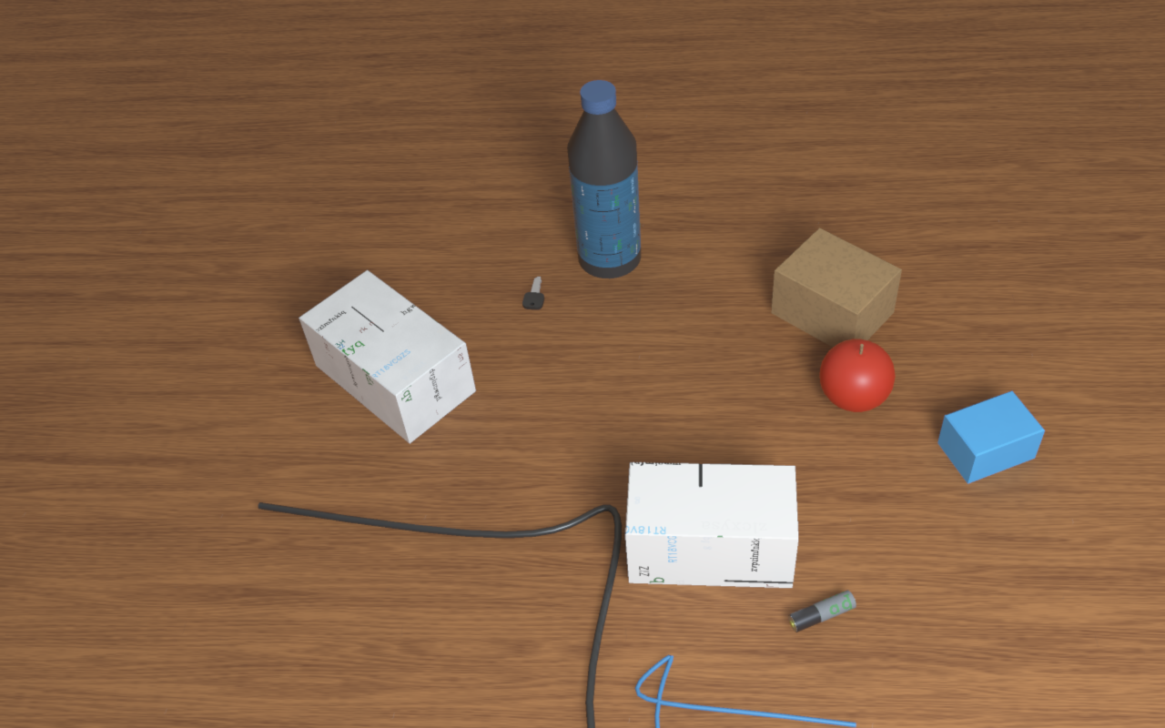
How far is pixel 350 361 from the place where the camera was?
1030 millimetres

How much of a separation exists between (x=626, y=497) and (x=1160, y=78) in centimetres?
77.2

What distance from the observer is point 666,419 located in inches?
41.21

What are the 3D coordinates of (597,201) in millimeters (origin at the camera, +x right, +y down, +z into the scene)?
(13, -145, 1086)

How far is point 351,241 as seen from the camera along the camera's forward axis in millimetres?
1218

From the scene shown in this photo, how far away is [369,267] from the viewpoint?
3.913 ft

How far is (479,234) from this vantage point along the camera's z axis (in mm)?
1212

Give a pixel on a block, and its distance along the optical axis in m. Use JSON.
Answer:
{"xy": [990, 437], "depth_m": 0.963}

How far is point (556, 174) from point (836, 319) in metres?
0.359

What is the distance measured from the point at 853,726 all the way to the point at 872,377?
0.285 metres

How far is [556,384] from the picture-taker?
108.0 cm

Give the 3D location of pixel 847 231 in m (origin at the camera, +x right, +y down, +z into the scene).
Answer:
(0.257, -0.128, 1.180)

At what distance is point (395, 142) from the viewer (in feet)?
4.314

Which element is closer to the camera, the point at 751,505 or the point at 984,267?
the point at 751,505

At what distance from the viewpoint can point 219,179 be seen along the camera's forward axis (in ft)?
4.246

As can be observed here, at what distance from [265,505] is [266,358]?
0.555 feet

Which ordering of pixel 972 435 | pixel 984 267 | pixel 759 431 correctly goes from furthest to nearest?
pixel 984 267 → pixel 759 431 → pixel 972 435

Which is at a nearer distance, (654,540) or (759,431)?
(654,540)
